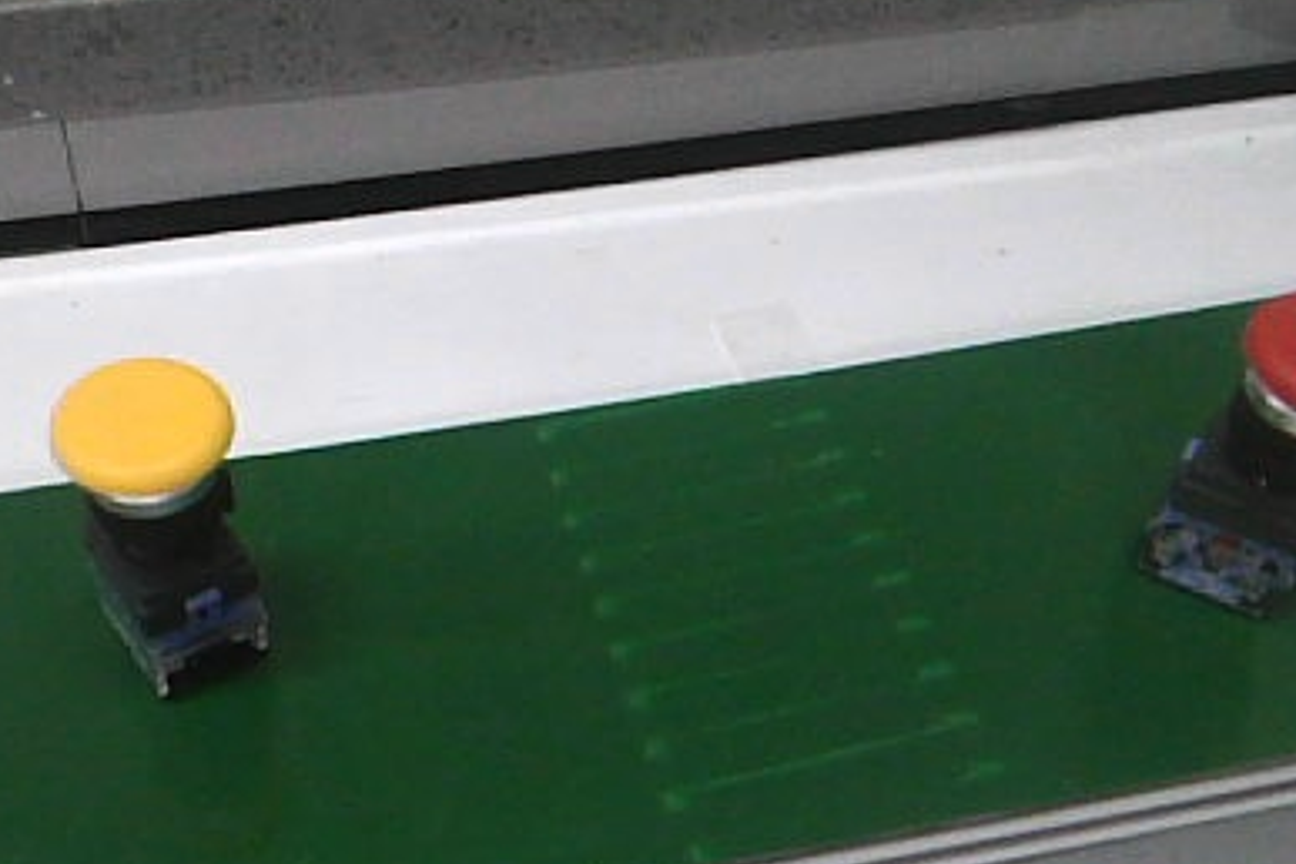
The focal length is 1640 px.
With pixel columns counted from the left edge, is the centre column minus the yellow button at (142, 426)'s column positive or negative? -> Positive
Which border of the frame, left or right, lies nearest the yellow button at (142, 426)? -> Left
